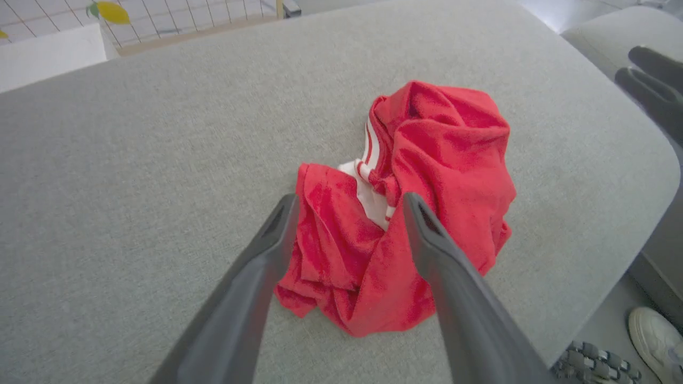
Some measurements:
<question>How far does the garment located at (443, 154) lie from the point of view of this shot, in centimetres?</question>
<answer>Approx. 18.5 centimetres</answer>
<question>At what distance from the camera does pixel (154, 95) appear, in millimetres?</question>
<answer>Approx. 251 millimetres</answer>
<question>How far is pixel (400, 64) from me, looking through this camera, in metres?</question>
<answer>Approx. 0.327 metres</answer>
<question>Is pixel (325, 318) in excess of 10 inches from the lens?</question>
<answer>No</answer>
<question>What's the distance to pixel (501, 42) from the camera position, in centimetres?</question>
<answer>Approx. 39.7 centimetres</answer>
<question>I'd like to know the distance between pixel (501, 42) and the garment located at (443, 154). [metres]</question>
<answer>Approx. 0.338 metres</answer>
